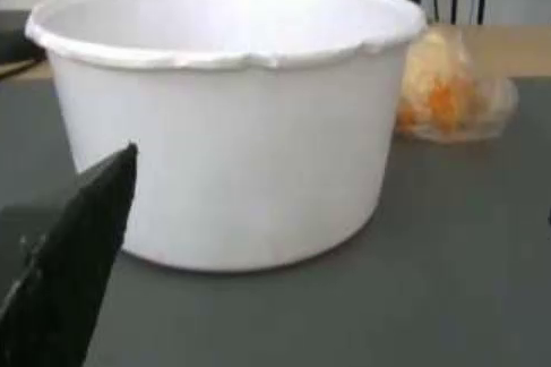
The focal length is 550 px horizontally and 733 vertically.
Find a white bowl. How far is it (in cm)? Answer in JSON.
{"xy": [252, 86], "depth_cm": 24.1}
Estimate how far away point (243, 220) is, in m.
0.27
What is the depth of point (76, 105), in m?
0.27
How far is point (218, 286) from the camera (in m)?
0.28
